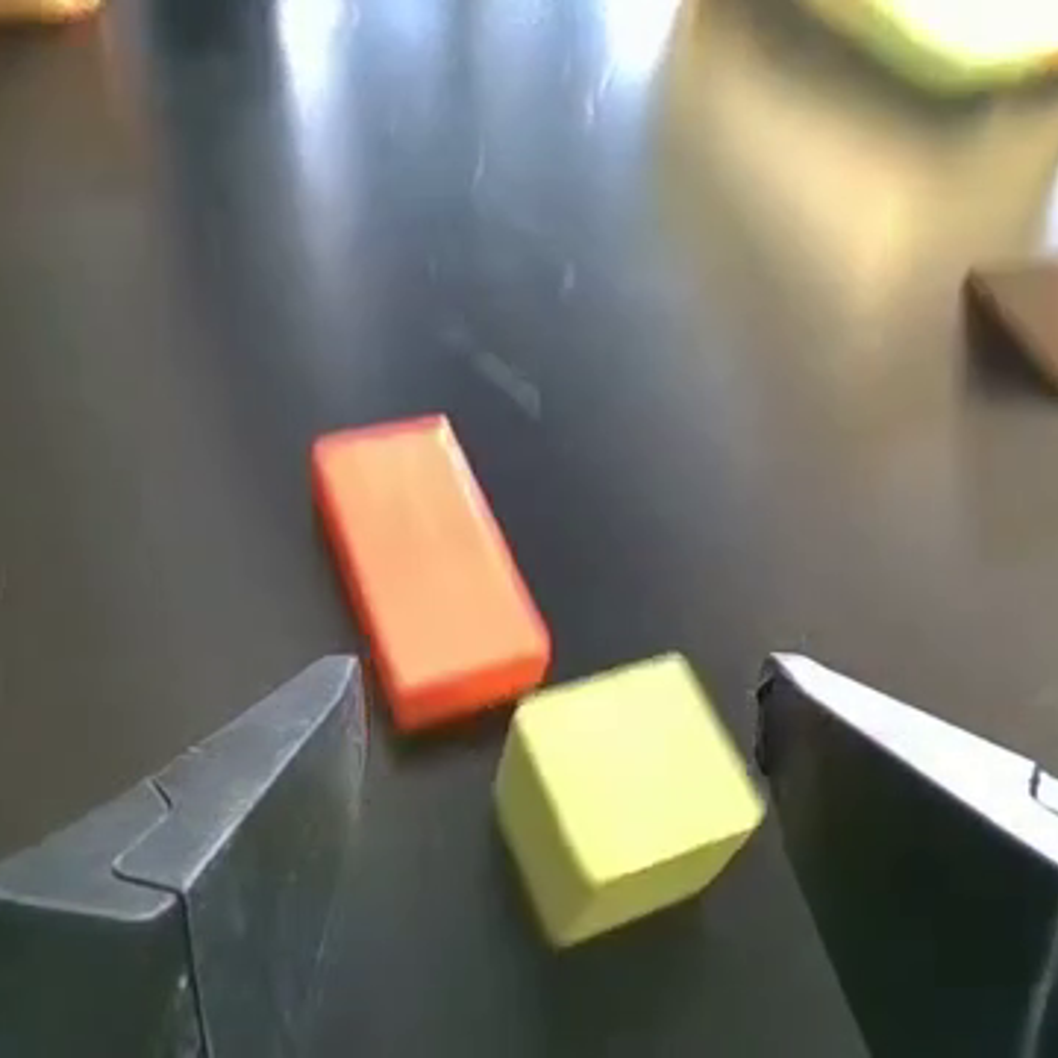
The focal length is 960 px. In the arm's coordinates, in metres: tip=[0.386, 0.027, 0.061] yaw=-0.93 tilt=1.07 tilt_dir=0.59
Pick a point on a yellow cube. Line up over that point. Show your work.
Yellow cube: pixel (630, 806)
Going straight down, the gripper lands at: (520, 860)
Error right in the image ≈ 0.014 m
Error up in the image ≈ 0.003 m
Image right, in the arm's axes = (cos(yaw), sin(yaw)) = (cos(-0.93), sin(-0.93)) = (0.598, -0.802)
Image up, in the arm's axes = (-sin(yaw), cos(yaw)) = (0.802, 0.598)
Move = error right · image right + error up · image up = 0.014 · (0.598, -0.802) + 0.003 · (0.802, 0.598) = (0.011, -0.009) m
Goal = tip + move = (0.386, 0.027) + (0.011, -0.009) = (0.397, 0.018) m
Distance to move = √(0.011² + (-0.009)²) = 0.014 m
Already lined up (within 0.02 m)? 0.014 < 0.02, so yes
